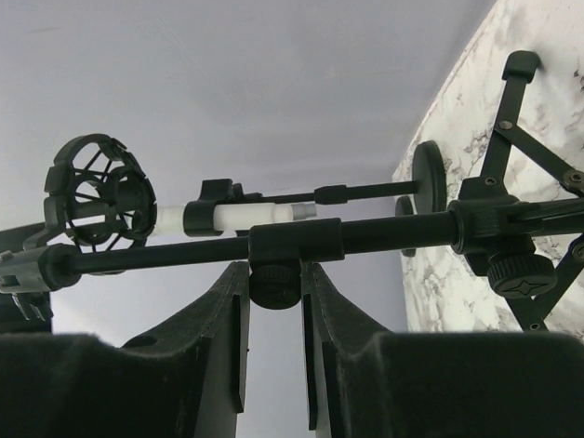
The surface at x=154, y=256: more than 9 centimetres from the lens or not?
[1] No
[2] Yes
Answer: 2
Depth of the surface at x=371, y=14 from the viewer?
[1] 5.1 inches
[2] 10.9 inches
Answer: 2
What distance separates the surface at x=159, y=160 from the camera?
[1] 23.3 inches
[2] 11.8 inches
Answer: 1
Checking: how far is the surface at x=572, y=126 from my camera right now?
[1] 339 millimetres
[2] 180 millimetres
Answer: 2
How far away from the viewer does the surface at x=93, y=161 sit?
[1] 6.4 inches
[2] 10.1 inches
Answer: 2
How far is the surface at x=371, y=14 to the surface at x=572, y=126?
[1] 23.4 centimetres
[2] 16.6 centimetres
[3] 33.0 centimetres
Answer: 2
